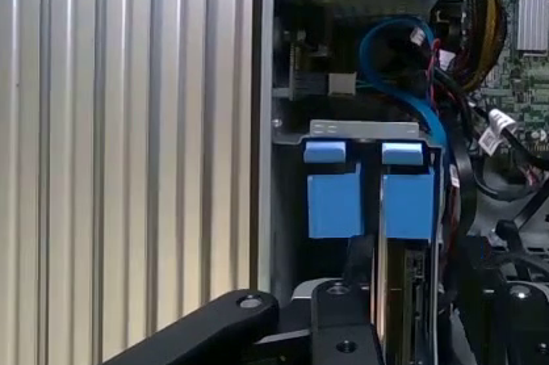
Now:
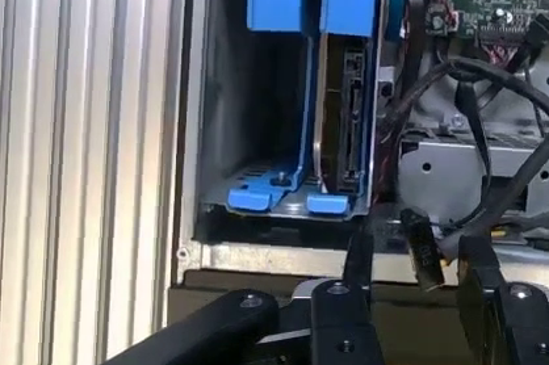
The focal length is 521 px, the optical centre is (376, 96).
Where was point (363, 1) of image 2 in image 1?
[421, 206]
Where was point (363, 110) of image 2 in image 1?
[426, 309]
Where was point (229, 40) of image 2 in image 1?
[283, 226]
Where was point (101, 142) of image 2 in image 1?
[140, 270]
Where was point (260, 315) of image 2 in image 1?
on the gripper
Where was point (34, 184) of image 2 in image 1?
[75, 315]
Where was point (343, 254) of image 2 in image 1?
out of view
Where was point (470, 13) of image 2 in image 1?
hidden
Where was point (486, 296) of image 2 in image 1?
on the gripper
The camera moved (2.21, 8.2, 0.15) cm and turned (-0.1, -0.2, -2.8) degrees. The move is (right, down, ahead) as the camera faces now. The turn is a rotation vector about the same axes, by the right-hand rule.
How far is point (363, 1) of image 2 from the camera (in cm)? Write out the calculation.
Match in image 1: (421, 206)
Lens distortion: small
With the camera's turn undone = (421, 206) rotated by (0.1, 0.2, 2.8) degrees = (417, 207)
Disparity in y = 207 − 1 = 206 px
Pixels from centre = 207 − 96 = 111 px
Depth = (focal length × move down − pixels from centre × move ahead) ÷ disparity = (521 × 8.2 − 111 × 0.15) ÷ 206 = (4272.2 − 16.65) ÷ 206 = 4255.55 ÷ 206 = 20.7 cm
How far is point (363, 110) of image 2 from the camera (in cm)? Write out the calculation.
Match in image 1: (426, 309)
Lens distortion: small
With the camera's turn undone = (426, 309) rotated by (0.1, 0.2, 2.8) degrees = (417, 310)
Disparity in y = 310 − 110 = 200 px
Pixels from centre = 310 − 96 = 214 px
Depth = (focal length × move down − pixels from centre × move ahead) ÷ disparity = (521 × 8.2 − 214 × 0.15) ÷ 200 = (4272.2 − 32.1) ÷ 200 = 4240.1 ÷ 200 = 21.2 cm
